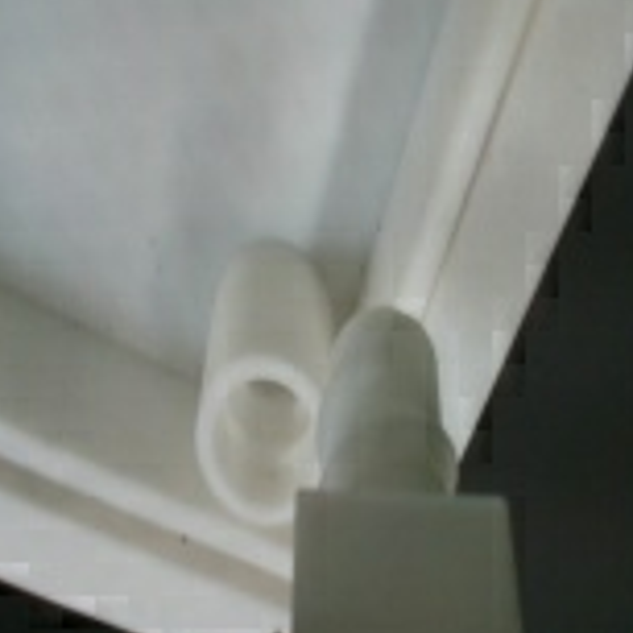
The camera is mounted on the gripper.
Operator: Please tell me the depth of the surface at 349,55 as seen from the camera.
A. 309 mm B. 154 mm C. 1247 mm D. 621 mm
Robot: B.
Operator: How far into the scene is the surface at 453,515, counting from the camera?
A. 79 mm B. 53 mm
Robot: A.
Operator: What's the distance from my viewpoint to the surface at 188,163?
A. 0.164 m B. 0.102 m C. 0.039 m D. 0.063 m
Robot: A.
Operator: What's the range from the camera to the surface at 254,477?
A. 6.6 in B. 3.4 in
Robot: A.
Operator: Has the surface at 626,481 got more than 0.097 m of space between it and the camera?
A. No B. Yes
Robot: B.
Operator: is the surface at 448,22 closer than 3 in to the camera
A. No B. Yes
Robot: A.
